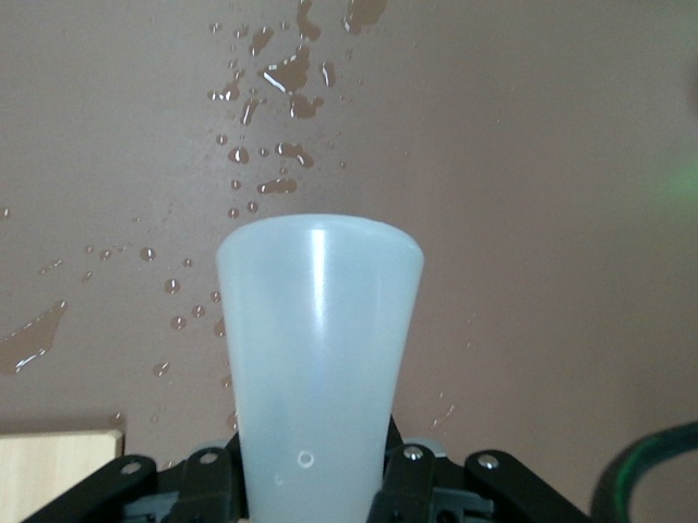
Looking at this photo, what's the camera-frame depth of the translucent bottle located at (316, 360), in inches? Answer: 4.5
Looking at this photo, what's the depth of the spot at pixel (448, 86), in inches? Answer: 15.9
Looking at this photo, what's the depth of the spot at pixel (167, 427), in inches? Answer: 12.3
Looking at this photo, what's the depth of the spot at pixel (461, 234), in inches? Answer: 15.1
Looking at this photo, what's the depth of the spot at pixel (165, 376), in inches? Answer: 12.5
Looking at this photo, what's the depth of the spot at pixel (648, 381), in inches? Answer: 15.8
